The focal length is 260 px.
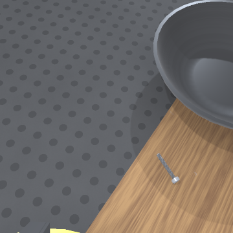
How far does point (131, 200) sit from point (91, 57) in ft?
0.454

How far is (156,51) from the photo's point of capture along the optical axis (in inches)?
8.17

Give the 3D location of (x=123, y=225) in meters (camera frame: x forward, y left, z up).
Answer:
(0.174, -0.005, -0.073)

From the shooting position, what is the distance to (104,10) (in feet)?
0.938

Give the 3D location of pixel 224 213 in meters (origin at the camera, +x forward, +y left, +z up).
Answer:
(0.178, -0.076, -0.069)

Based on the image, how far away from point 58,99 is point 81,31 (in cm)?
8.5

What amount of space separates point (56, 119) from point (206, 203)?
0.432 feet

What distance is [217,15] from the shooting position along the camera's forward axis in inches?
9.83

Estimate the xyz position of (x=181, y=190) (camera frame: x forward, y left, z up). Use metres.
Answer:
(0.187, -0.047, -0.054)

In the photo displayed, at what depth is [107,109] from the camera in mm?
221

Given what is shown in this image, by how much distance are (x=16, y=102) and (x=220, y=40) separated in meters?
0.200

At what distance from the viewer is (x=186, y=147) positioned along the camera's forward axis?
204mm

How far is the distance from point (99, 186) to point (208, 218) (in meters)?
0.079

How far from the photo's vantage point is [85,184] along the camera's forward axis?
7.42 inches

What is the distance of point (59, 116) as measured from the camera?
0.217 m

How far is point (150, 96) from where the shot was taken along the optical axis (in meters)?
0.229

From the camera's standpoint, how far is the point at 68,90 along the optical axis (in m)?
0.230
